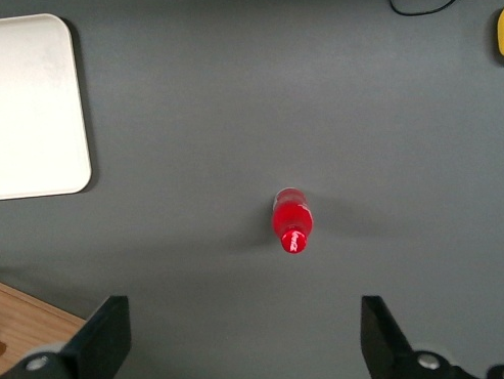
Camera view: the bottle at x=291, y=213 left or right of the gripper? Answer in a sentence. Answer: The bottle at x=291, y=213 is positioned to the gripper's right.
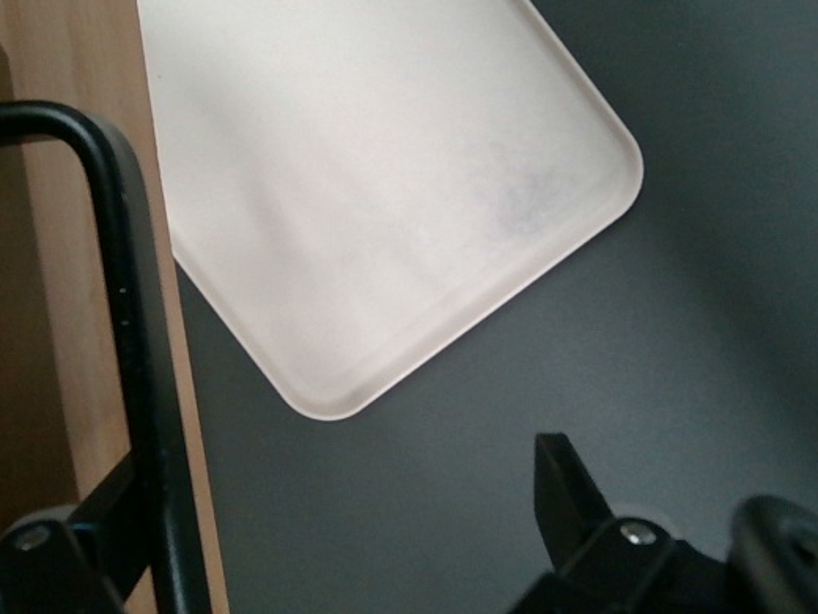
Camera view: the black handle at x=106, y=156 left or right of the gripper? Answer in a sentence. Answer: The black handle at x=106, y=156 is positioned to the gripper's left.
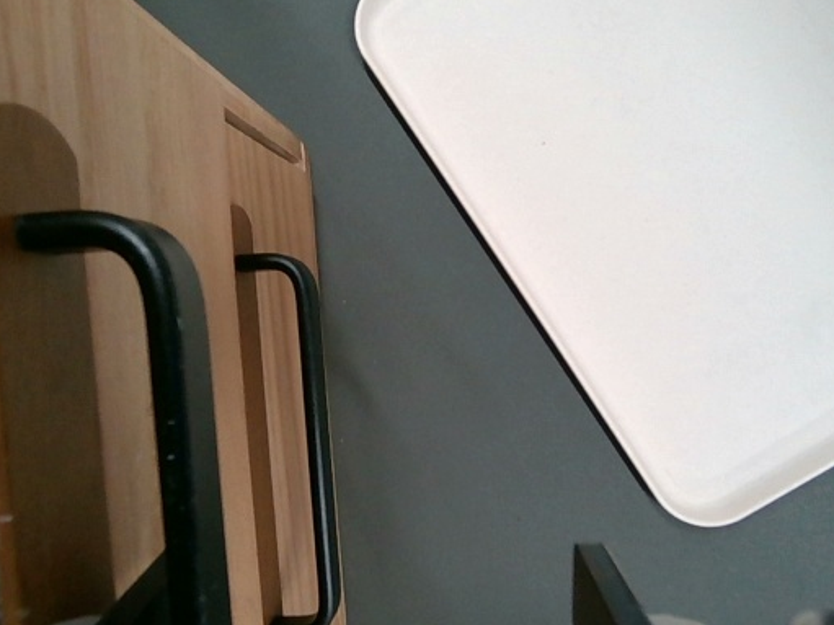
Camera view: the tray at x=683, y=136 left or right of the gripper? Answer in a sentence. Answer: The tray at x=683, y=136 is positioned to the gripper's right.
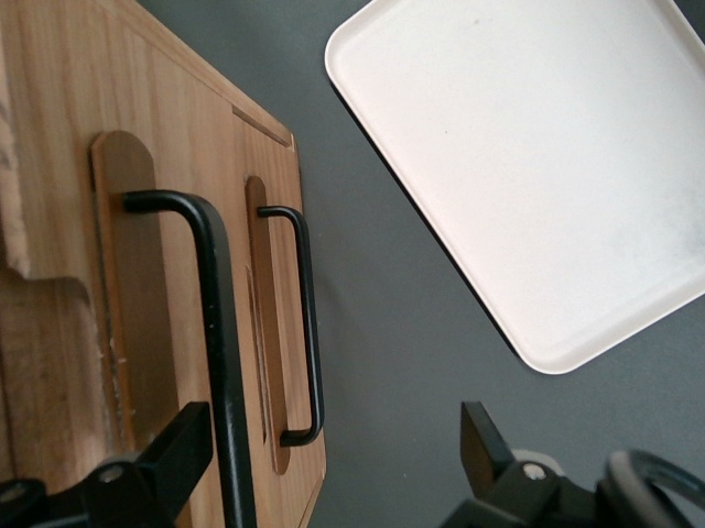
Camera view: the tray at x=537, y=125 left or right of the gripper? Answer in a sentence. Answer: The tray at x=537, y=125 is positioned to the gripper's right.
